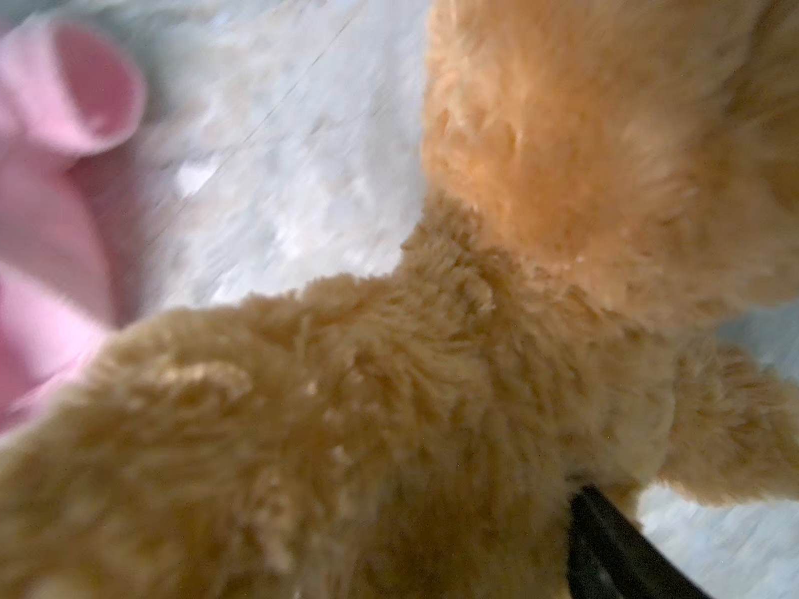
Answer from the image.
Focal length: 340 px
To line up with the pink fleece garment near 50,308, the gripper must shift left.
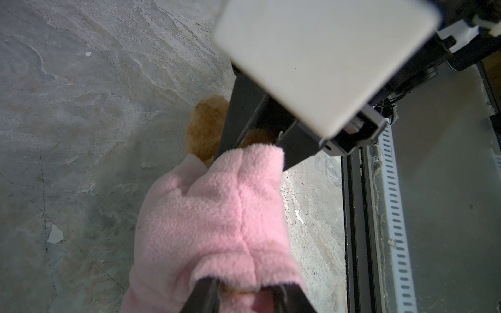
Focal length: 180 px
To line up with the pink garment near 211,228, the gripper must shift left.
